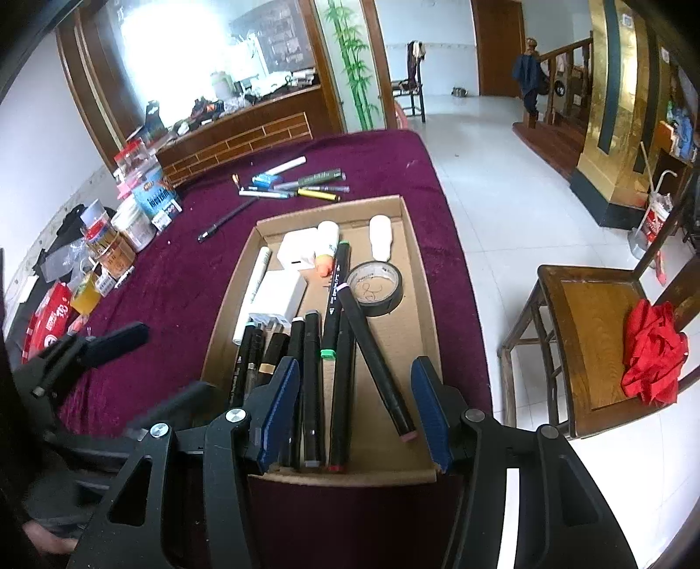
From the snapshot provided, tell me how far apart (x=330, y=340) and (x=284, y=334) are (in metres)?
0.05

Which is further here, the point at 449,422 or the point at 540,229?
the point at 540,229

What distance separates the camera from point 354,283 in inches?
11.19

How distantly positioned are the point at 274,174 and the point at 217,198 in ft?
0.48

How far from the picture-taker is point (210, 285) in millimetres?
356

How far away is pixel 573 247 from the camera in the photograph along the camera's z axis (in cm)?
115.1

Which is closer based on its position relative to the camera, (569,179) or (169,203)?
(169,203)

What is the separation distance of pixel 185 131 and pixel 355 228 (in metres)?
1.37

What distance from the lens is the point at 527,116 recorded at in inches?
77.93

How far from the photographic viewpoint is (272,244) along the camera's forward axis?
371mm

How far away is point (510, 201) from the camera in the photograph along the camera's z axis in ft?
4.79

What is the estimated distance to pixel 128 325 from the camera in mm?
140

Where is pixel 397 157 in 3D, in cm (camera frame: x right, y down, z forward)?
(9.1, -27.0, 47.1)

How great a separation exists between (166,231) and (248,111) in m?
0.80

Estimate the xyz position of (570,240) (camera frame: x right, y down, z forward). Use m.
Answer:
(1.304, -0.335, 1.182)

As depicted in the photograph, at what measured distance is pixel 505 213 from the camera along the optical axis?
55.19 inches

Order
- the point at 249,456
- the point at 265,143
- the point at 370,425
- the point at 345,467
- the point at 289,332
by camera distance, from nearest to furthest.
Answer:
the point at 249,456 < the point at 345,467 < the point at 370,425 < the point at 289,332 < the point at 265,143

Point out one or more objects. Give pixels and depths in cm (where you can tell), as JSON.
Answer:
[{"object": "red cloth", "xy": [652, 350]}, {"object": "black tape roll", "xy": [374, 289], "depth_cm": 28.1}, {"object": "wooden chair", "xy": [586, 315]}, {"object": "shallow cardboard tray", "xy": [417, 264], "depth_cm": 25.8}]
